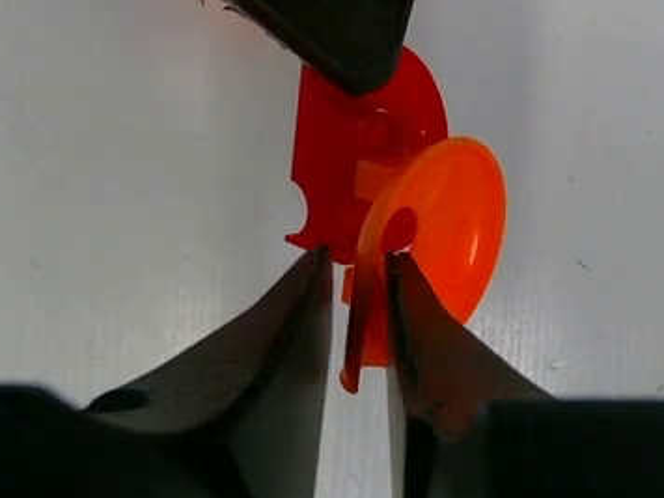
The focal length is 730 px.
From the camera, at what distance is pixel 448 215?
160 millimetres

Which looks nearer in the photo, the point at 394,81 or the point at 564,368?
the point at 394,81

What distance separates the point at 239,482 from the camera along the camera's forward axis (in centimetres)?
6.4

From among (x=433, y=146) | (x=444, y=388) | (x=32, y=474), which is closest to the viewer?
(x=32, y=474)

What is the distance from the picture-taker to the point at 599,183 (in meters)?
0.285

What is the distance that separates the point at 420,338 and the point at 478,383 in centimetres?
1.6

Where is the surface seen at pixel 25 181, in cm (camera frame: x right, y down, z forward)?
(-11.5, -2.6, 28.1)

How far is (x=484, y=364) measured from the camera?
89mm

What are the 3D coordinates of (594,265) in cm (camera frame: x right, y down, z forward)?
(10.4, 0.7, 28.6)

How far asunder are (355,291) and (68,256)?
171 mm

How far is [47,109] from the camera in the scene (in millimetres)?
281

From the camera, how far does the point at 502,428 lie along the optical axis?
0.110 ft

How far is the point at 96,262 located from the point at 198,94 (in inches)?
2.92

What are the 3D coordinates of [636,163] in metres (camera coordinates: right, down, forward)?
(0.123, -0.034, 0.285)

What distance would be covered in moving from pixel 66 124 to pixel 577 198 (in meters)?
0.200

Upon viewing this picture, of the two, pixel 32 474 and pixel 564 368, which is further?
pixel 564 368

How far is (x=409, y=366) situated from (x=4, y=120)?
0.788 feet

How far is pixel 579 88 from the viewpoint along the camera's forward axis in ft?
0.929

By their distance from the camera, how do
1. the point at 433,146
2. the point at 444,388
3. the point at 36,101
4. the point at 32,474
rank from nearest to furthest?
the point at 32,474, the point at 444,388, the point at 433,146, the point at 36,101

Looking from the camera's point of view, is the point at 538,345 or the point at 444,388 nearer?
the point at 444,388

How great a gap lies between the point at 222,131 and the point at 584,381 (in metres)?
0.172

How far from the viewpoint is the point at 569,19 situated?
0.926 ft

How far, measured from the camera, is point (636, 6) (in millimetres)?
282
